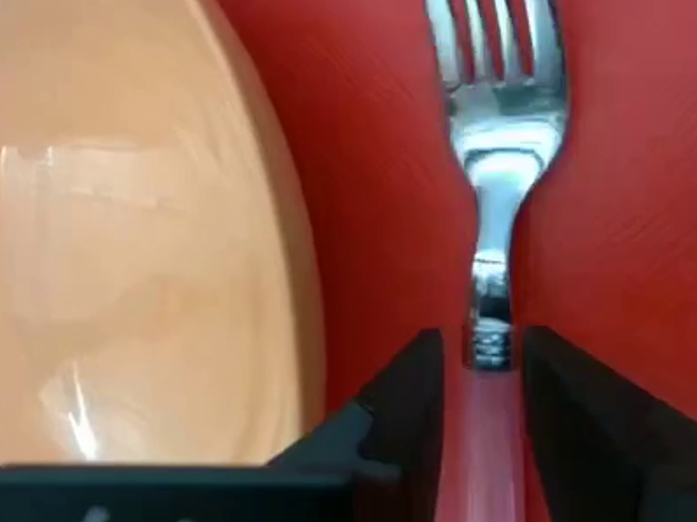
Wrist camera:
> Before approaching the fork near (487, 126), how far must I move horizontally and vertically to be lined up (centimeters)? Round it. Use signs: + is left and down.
(0, -4)
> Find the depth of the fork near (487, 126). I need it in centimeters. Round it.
11
